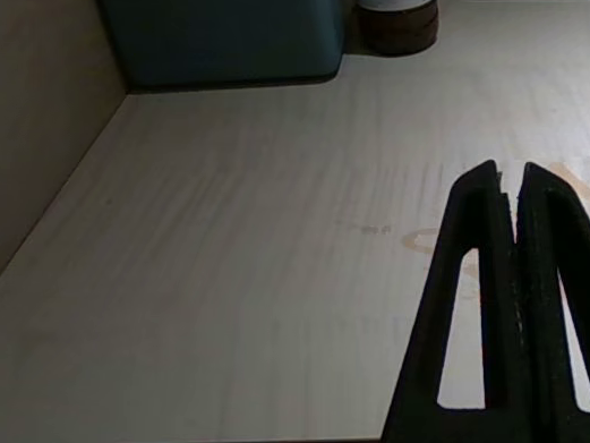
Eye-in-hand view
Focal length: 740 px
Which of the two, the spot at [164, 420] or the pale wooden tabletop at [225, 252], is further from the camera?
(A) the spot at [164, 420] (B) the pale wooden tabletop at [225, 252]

(B) the pale wooden tabletop at [225, 252]

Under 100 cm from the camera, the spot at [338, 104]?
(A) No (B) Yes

(B) Yes

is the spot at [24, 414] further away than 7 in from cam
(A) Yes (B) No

(A) Yes

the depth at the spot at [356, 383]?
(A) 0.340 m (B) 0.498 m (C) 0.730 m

(A) 0.340 m

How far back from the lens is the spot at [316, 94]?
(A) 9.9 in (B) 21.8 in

(B) 21.8 in

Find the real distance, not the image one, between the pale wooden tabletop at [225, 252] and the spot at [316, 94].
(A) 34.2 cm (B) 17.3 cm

(B) 17.3 cm

